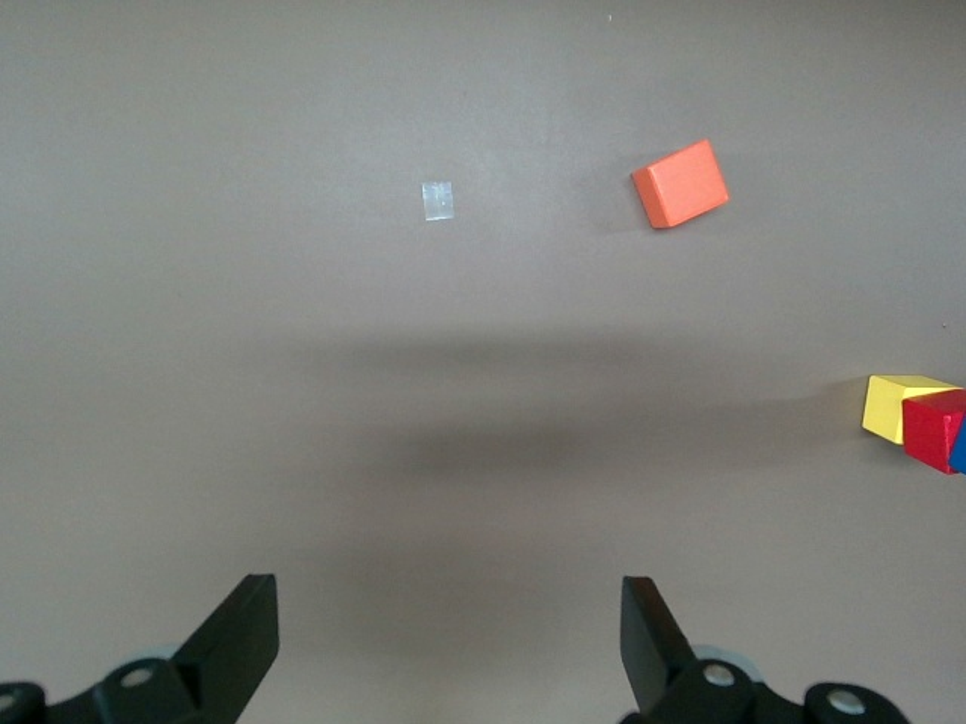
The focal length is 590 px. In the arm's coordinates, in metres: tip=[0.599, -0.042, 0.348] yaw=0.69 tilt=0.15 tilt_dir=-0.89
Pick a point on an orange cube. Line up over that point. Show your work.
Orange cube: at (682, 184)
Spot straight below the gripper: (475, 345)
Offset right in the picture ≈ 0.159 m
Offset up in the picture ≈ 0.128 m
Picture right, in the arm's axes = (cos(yaw), sin(yaw)) = (cos(0.69), sin(0.69)) = (0.771, 0.637)
Picture up, in the arm's axes = (-sin(yaw), cos(yaw)) = (-0.637, 0.771)
Move = offset right × picture right + offset up × picture up = 0.159 × (0.771, 0.637) + 0.128 × (-0.637, 0.771) = (0.041, 0.200) m
Goal = tip + move = (0.599, -0.042) + (0.041, 0.200) = (0.640, 0.158) m
Distance to move = √(0.041² + 0.200²) = 0.204 m
Lined up before the move (within 0.02 m)? 0.204 ≥ 0.02, so no
